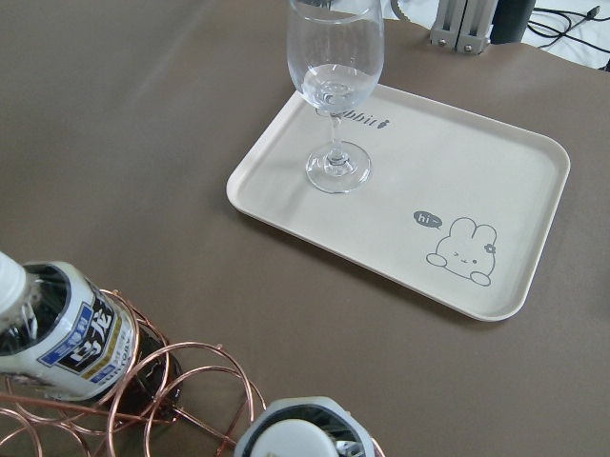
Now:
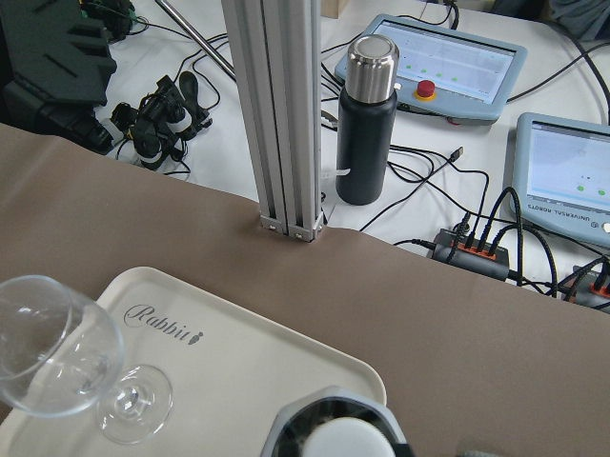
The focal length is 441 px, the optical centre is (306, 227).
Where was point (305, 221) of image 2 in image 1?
[479, 30]
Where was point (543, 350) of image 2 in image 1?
out of view
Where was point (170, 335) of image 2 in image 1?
[359, 122]
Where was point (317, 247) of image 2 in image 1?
[485, 58]
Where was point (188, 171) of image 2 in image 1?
hidden
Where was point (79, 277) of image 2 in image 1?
[270, 82]
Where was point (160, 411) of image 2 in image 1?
[362, 172]
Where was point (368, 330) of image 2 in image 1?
[541, 120]
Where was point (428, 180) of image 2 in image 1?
[566, 34]
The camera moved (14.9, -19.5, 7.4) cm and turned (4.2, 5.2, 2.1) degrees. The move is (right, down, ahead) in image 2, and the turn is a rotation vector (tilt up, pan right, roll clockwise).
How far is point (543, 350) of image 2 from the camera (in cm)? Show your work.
Match in image 1: out of view, so can't triangulate
Depth ≈ 42.6 cm
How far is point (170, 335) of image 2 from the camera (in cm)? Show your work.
Match in image 1: (359, 122)
Lens distortion: small
With the camera's turn undone = (359, 122) rotated by (-4.2, -5.2, -2.1) degrees = (315, 155)
Shift in y = 155 − 335 = -180 px
Pixels from centre = 155 − 227 = -72 px
Depth = (focal length × move down − pixels from centre × move ahead) ÷ shift = (441 × (-19.5) − (-72) × 7.4) ÷ (-180) = (-8599.5 − (-532.8)) ÷ (-180) = -8066.7 ÷ (-180) = 44.8 cm
